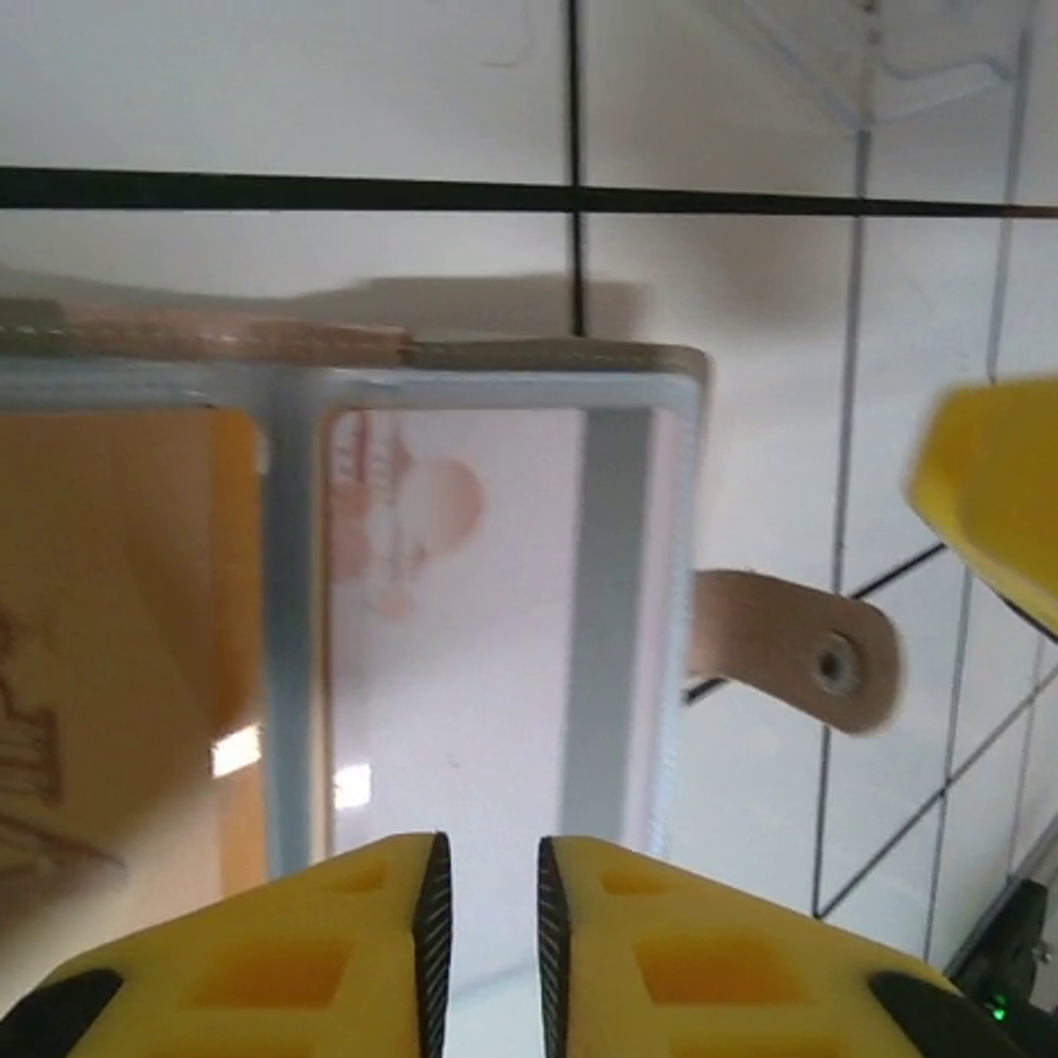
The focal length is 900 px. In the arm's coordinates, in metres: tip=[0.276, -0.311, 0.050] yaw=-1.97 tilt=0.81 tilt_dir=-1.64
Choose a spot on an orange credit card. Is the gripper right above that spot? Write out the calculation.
Orange credit card: at (14, 658)
Where the gripper would land: (334, 783)
Gap right in the picture ≈ -0.036 m
Gap up in the picture ≈ 0.025 m
Picture right, in the arm's axes = (cos(yaw), sin(yaw)) = (cos(-1.97), sin(-1.97)) = (-0.389, -0.921)
Picture up, in the arm's axes = (-sin(yaw), cos(yaw)) = (0.921, -0.389)
Move = gap right × picture right + gap up × picture up = -0.036 × (-0.389, -0.921) + 0.025 × (0.921, -0.389) = (0.037, 0.023) m
New position = tip + move = (0.276, -0.311) + (0.037, 0.023) = (0.313, -0.288) m
Length of the move = √(0.037² + 0.023²) = 0.044 m
Lined up (within 0.02 m)? 0.044 ≥ 0.02, so no
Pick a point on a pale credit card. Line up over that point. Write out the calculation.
Pale credit card: at (445, 615)
Where the gripper would land: (334, 783)
Gap right in the picture ≈ 0.017 m
Gap up in the picture ≈ 0.019 m
Picture right, in the arm's axes = (cos(yaw), sin(yaw)) = (cos(-1.97), sin(-1.97)) = (-0.389, -0.921)
Picture up, in the arm's axes = (-sin(yaw), cos(yaw)) = (0.921, -0.389)
Move = gap right × picture right + gap up × picture up = 0.017 × (-0.389, -0.921) + 0.019 × (0.921, -0.389) = (0.011, -0.023) m
New position = tip + move = (0.276, -0.311) + (0.011, -0.023) = (0.287, -0.334) m
Length of the move = √(0.011² + (-0.023)²) = 0.025 m
Already lined up (within 0.02 m)? 0.025 ≥ 0.02, so no
